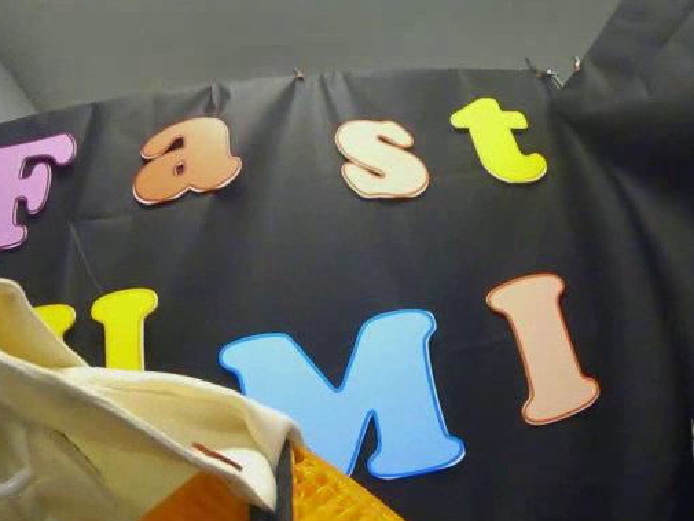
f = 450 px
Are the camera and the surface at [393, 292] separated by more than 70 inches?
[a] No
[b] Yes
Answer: a
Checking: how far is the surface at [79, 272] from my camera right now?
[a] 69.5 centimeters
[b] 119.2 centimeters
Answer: a
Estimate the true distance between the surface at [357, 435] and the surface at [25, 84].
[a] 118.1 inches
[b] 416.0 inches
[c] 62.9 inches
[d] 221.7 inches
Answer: a
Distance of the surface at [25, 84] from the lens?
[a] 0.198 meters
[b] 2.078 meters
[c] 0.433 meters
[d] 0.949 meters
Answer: b
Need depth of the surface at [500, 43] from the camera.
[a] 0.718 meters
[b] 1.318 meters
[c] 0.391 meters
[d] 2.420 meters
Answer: d
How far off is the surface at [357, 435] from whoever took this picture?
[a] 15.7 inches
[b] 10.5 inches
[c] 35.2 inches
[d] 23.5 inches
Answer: d
